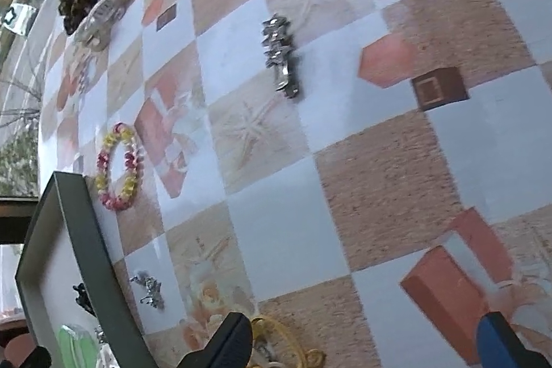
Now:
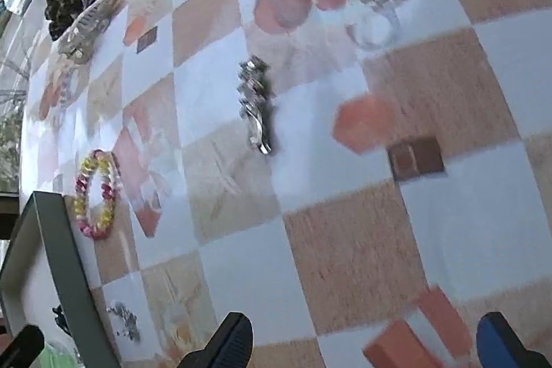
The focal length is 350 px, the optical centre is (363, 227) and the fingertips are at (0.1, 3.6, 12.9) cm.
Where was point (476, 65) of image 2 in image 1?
[488, 5]
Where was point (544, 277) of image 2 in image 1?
out of view
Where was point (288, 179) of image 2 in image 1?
[316, 119]
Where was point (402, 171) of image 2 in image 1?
[428, 100]
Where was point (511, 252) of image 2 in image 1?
[542, 169]
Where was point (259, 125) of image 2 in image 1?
[286, 72]
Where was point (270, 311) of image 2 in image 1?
[300, 254]
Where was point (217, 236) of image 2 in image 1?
[245, 184]
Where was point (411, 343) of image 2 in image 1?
[450, 271]
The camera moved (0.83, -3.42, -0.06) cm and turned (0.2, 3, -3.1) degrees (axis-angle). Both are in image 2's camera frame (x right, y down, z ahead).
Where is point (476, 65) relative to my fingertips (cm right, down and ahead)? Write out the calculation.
In image 1: (488, 5)
Lens distortion: too large to triangulate
Estimated depth: about 15.7 cm
Right of the camera: about 5.7 cm
Down from the camera: about -8.2 cm
Offset = (right, down, depth) - fingertips = (5.7, -8.2, 15.7) - (0.1, 3.6, 12.9) = (5.6, -11.8, 2.8) cm
Between the fingers? no
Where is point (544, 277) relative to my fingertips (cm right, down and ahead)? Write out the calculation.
In image 1: out of view, so can't triangulate
Estimated depth: about 14.9 cm
Right of the camera: about 8.6 cm
Down from the camera: about 2.4 cm
Offset = (right, down, depth) - fingertips = (8.6, 2.4, 14.9) - (0.1, 3.6, 12.9) = (8.5, -1.2, 2.0) cm
Between the fingers? no
